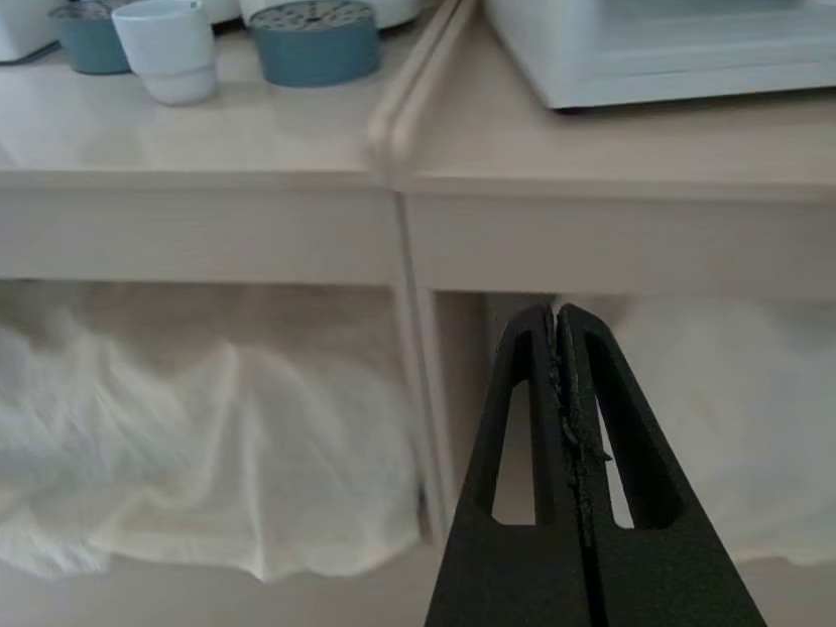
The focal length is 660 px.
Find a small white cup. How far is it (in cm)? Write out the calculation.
Position in the image: (167, 49)
Edge pixels: (129, 65), (212, 34)
Size in the image = sqrt((212 - 129)**2 + (65 - 34)**2) = 89 px
Actual size ~ 7.4 cm
Depth = focal length * actual size / size in the image = 660 * 7.4 / 89 = 54.9 cm
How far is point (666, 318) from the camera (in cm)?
65.1
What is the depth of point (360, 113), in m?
0.543
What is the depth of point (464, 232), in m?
0.490
